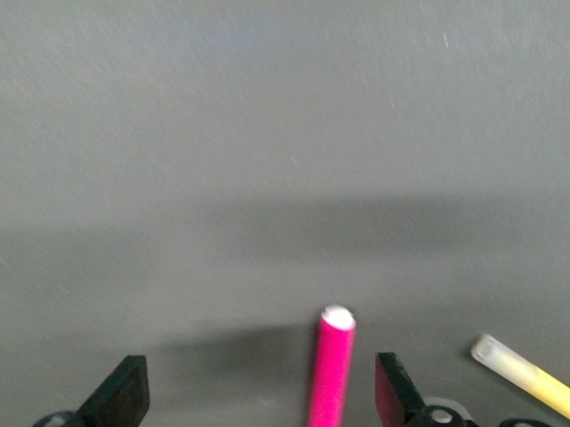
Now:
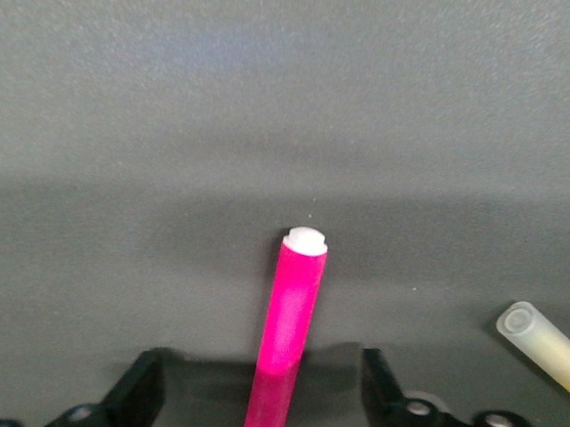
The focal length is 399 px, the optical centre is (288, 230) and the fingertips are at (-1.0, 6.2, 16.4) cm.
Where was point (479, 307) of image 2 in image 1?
[456, 340]
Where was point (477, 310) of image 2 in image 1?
[455, 342]
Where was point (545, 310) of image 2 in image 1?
[501, 338]
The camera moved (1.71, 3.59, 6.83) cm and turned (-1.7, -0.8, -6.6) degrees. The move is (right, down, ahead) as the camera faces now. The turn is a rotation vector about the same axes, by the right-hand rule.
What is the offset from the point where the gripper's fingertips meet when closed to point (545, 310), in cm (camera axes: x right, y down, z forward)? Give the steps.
Match in image 1: (501, 338)
Lens distortion: small
Corrected for the turn = (501, 338) rotated by (1.7, 0.8, 6.6) degrees = (493, 350)
Shift in x = 493 − 545 = -52 px
Pixels from centre = 493 − 288 = 205 px
Depth = (focal length × move right − pixels from centre × move ahead) / shift = (399 × 1.71 − 205 × 6.83) / (-52) = (682.29 − 1400.15) / (-52) = -717.86 / (-52) = 13.8 cm
Right of the camera = (x − centre x) × depth / focal length = (545 − 288) × 13.8 / 399 = 8.9 cm
Down from the camera = (y − centre y) × depth / focal length = (310 − 230) × 13.8 / 399 = 2.8 cm
From the fingertips = (right, down, depth) − fingertips = (8.9, 2.8, 13.8) − (-1.0, 6.2, 16.4) = (9.9, -3.4, -2.6) cm
Between the fingers? no
